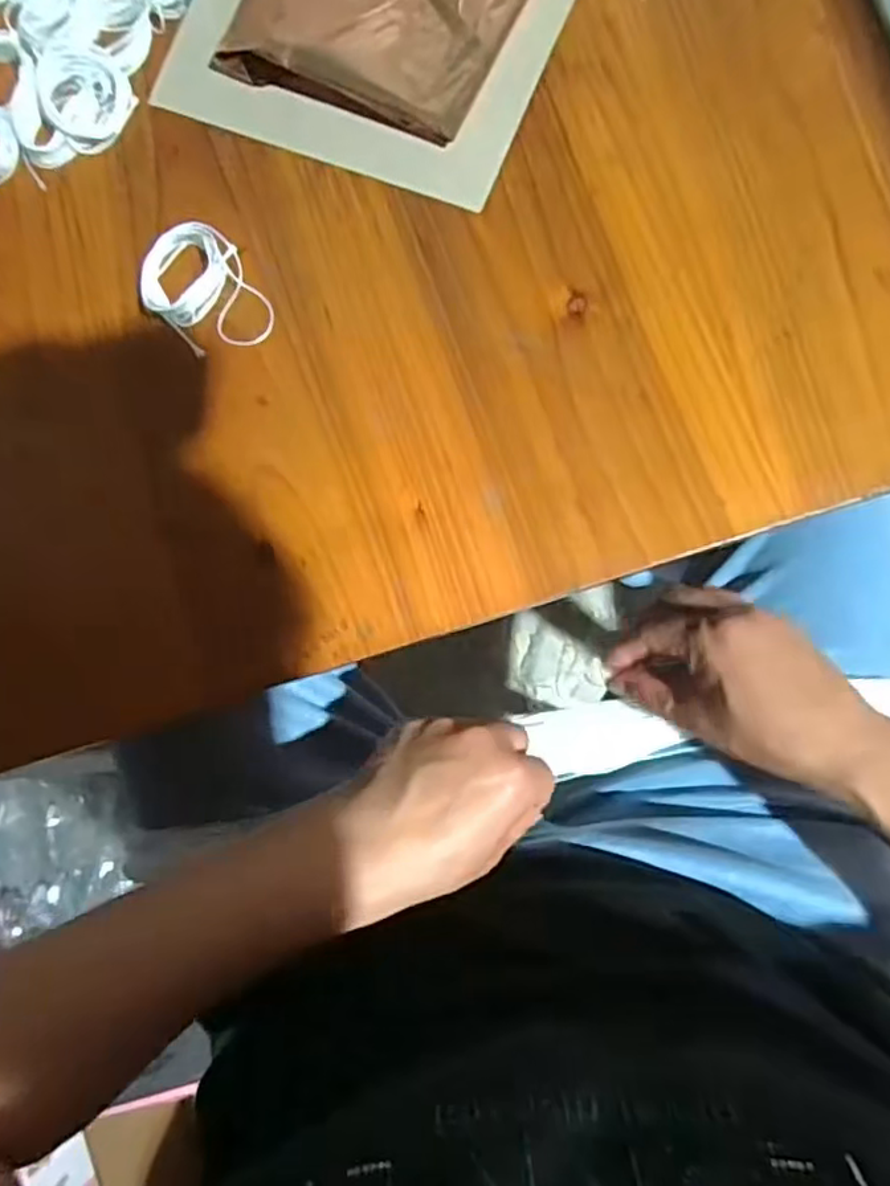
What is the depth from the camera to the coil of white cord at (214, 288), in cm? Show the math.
Opposite edges: (152, 243), (268, 339)
Real size parallel to the image plane ≈ 6.5 cm
Apparent size = sqrt((268 - 152)^2 + (339 - 243)^2) = 151 px
Focal length ≈ 750 px
Distance = focal length * real size / apparent size = 750 * 6.5 / 151 = 32.3 cm
